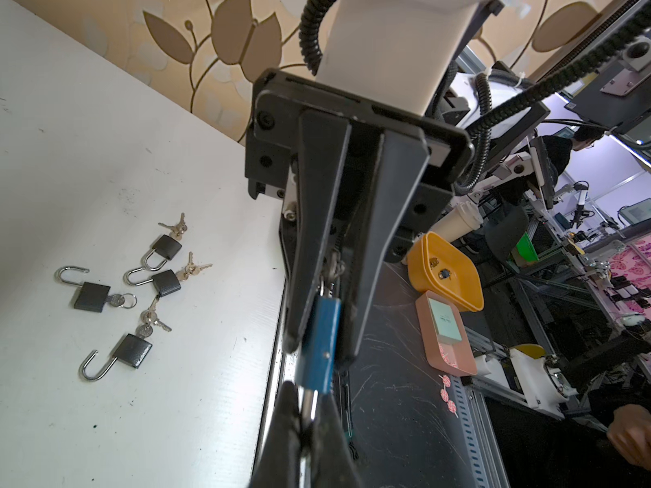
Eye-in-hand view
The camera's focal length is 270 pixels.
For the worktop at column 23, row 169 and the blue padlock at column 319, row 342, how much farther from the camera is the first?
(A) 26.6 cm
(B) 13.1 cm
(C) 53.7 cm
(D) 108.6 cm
A
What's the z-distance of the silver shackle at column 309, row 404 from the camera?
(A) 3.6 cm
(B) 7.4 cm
B
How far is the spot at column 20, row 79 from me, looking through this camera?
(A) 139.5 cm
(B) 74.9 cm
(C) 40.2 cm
C
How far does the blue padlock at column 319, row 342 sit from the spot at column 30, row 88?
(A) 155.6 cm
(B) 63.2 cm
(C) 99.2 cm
B
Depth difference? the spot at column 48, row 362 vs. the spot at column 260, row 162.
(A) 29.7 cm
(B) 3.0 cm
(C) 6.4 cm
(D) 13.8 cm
D
